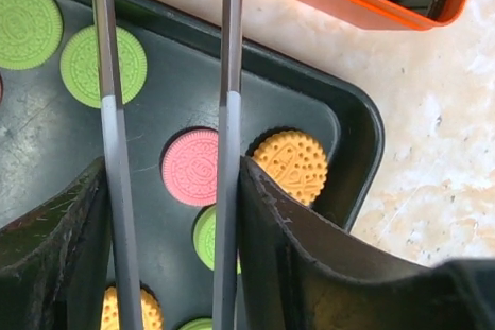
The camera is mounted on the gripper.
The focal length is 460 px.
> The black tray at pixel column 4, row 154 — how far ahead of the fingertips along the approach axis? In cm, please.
Around 5.7 centimeters to go.
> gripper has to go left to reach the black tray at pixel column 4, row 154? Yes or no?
Yes.
